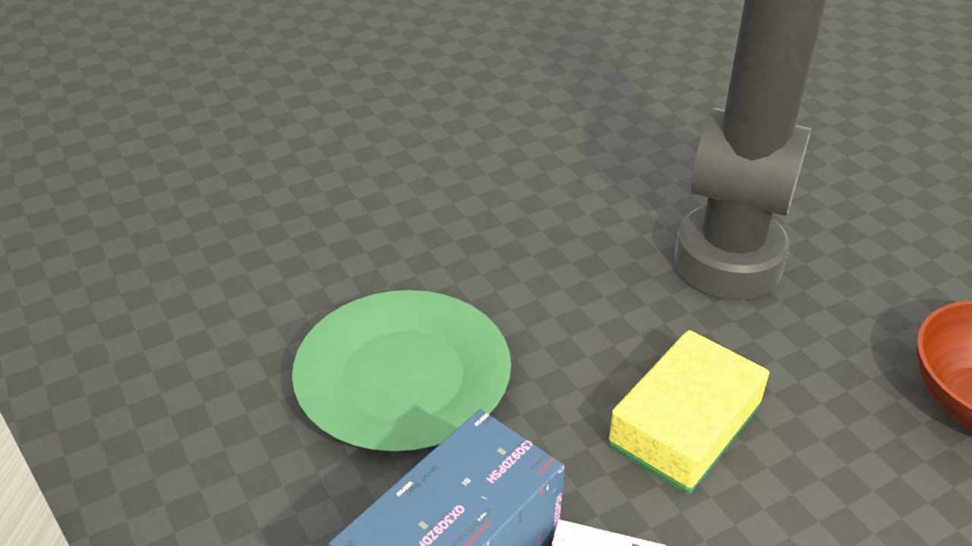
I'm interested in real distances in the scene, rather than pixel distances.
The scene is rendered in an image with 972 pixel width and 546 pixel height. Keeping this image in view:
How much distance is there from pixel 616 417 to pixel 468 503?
132mm

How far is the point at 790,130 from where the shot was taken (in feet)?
2.180

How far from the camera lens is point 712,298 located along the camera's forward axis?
29.33 inches

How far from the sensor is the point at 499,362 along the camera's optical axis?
0.677 metres

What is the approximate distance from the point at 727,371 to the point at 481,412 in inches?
6.94

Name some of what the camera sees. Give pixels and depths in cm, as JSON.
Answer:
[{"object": "sponge", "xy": [687, 410], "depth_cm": 61.3}]

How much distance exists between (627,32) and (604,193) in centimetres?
30.2

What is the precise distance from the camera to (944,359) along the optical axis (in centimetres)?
68.0

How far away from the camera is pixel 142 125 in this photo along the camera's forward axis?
0.927m

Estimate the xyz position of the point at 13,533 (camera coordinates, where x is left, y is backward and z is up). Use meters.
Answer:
(0.255, -0.521, -0.141)

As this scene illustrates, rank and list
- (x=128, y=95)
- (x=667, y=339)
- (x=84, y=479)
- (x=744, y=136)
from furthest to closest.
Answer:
1. (x=128, y=95)
2. (x=667, y=339)
3. (x=744, y=136)
4. (x=84, y=479)

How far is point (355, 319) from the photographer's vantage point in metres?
0.711

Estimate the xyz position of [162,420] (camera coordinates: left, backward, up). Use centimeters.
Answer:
(21.9, -65.5, -10.0)

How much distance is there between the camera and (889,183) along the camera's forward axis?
856mm

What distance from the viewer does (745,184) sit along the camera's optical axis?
681 millimetres

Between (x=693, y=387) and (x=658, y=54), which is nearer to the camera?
(x=693, y=387)

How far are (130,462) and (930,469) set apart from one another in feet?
1.704

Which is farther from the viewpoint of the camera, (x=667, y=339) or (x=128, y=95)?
(x=128, y=95)
